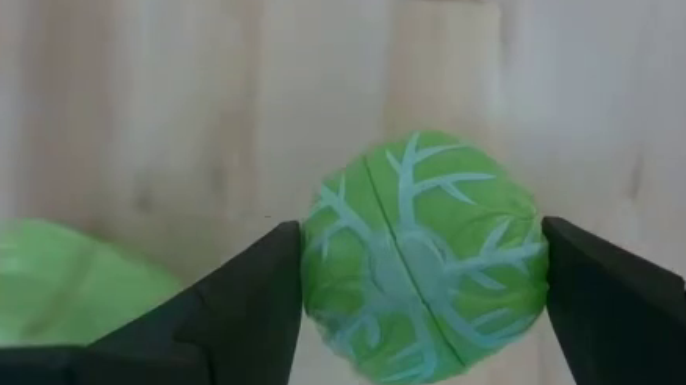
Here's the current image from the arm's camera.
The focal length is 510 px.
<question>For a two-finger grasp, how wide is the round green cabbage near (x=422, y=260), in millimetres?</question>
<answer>47</answer>
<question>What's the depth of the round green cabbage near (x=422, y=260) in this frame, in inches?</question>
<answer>3</answer>
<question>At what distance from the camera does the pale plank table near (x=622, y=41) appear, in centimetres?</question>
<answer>17</answer>
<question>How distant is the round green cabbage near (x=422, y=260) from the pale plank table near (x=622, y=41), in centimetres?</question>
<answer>12</answer>
